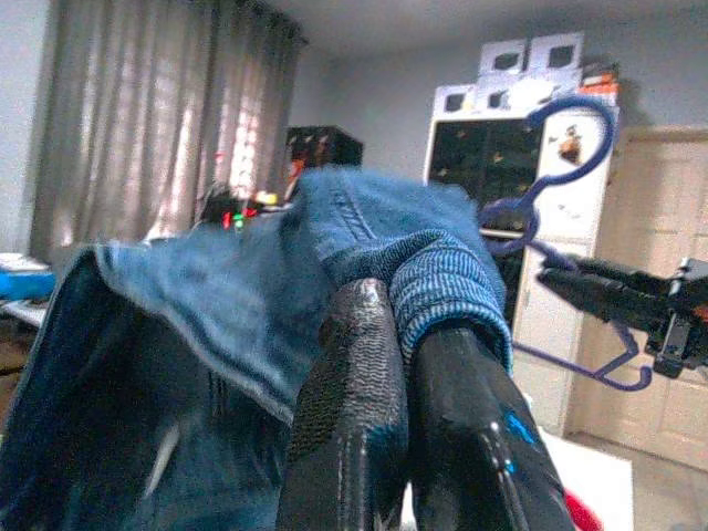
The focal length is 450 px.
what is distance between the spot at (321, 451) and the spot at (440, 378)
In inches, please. 0.8 in
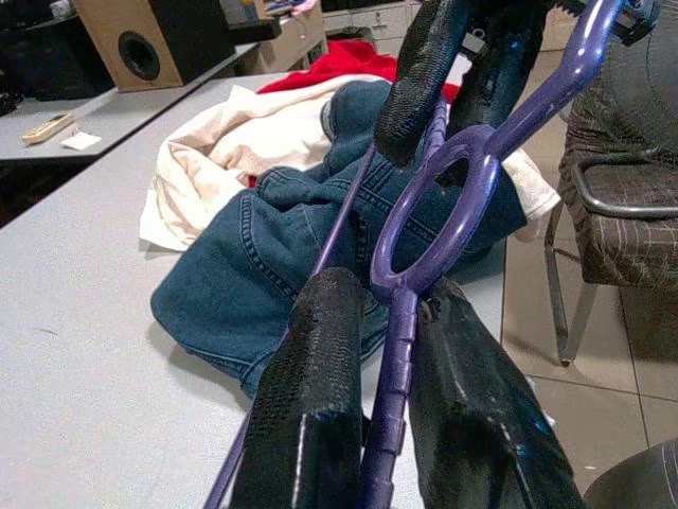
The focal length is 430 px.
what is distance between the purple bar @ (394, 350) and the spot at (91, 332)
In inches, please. 16.3 in
